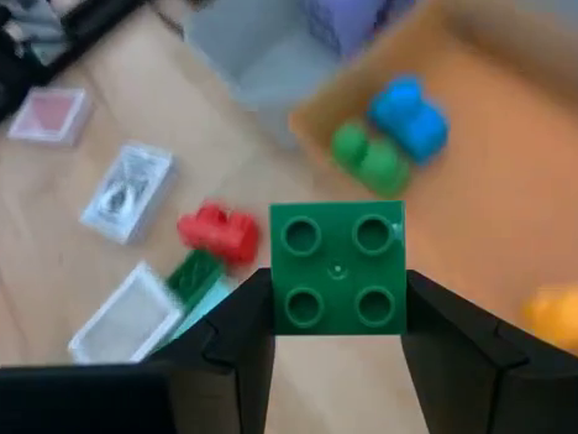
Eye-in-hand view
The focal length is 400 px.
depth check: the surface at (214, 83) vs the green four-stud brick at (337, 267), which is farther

surface at (214, 83)

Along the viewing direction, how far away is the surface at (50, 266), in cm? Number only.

40

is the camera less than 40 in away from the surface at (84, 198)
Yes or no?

yes

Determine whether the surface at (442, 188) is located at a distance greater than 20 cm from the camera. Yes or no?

yes

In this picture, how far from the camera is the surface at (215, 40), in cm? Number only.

37

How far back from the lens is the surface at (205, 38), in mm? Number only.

365

